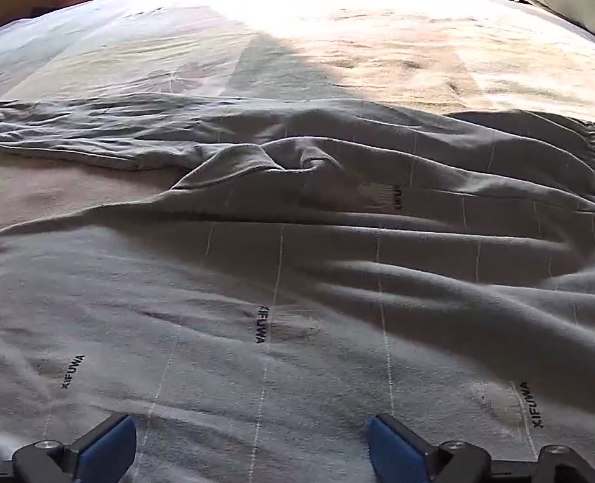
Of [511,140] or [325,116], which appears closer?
[511,140]

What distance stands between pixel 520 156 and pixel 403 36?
0.34 metres

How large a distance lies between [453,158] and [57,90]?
1.558ft

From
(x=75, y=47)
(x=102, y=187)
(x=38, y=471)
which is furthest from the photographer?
(x=75, y=47)

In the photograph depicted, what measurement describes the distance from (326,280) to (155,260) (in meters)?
0.09

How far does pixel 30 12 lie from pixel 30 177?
263.9 cm

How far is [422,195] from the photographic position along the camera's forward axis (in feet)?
0.80

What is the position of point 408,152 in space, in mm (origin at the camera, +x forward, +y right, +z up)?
(266, 66, 54)

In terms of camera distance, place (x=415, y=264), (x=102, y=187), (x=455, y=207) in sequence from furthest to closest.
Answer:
(x=102, y=187) → (x=455, y=207) → (x=415, y=264)

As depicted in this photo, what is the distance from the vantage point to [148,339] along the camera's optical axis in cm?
18.8

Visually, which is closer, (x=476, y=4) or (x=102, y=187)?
(x=102, y=187)

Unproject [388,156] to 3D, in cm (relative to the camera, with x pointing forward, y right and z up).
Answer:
(25.1, 5.0, 4.8)

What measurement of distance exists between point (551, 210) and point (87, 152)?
1.043 ft

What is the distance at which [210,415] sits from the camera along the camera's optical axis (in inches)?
6.25

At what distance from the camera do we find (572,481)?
0.07 metres

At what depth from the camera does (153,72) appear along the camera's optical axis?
49.2cm

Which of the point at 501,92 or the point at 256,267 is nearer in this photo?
the point at 256,267

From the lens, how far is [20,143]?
364 millimetres

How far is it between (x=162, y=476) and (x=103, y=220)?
0.544 ft

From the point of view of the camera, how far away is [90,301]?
207mm

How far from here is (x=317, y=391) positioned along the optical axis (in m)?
0.17

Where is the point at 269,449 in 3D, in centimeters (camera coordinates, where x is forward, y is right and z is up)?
(14.8, -0.9, -7.2)

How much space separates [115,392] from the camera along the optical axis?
167mm
